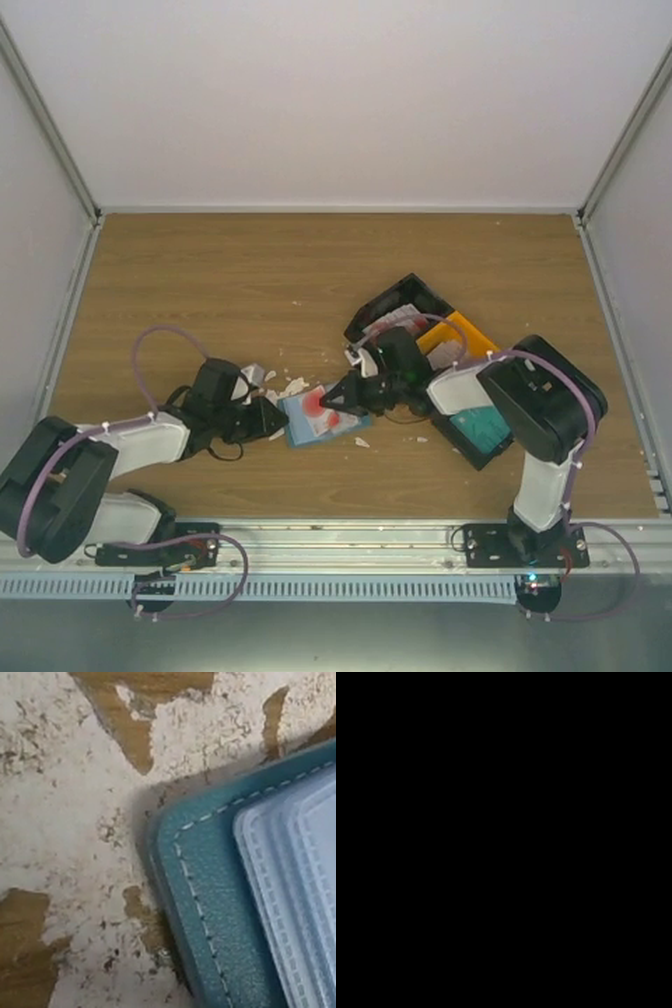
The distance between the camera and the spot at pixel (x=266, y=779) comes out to 9.3 cm.
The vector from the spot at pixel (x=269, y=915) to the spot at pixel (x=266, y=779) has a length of 1.9 cm.
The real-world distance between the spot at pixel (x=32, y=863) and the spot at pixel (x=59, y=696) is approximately 2.0 cm.
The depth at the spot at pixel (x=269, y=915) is 8.9 cm.
